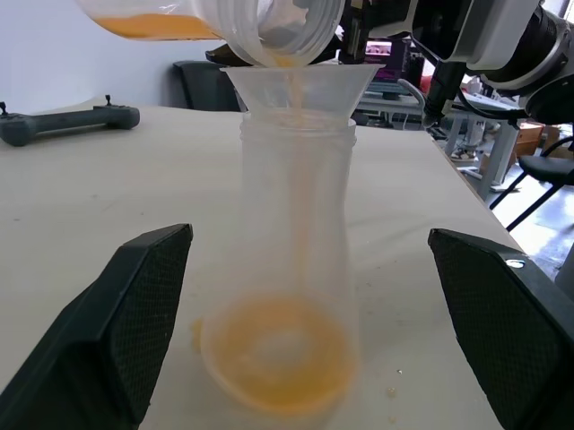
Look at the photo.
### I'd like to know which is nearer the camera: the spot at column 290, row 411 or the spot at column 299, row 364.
spot at column 290, row 411

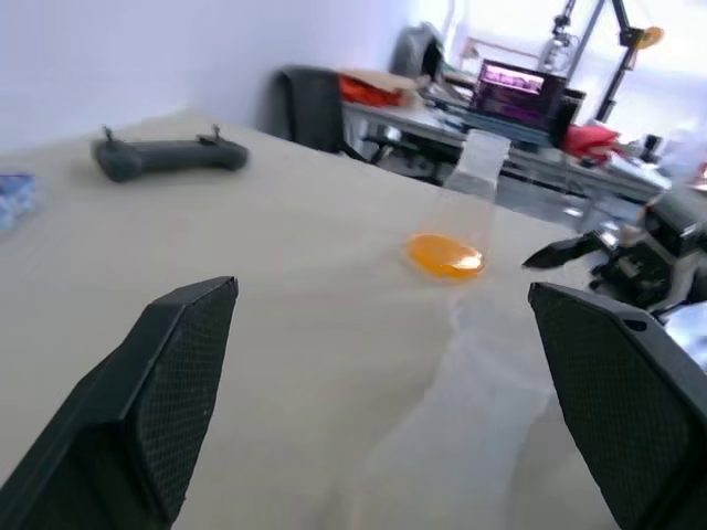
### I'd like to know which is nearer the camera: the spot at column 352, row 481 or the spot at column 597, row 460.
spot at column 597, row 460

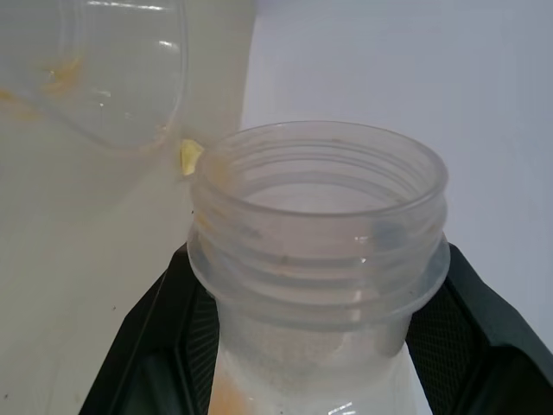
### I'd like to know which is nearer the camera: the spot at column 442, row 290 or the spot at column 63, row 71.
spot at column 442, row 290

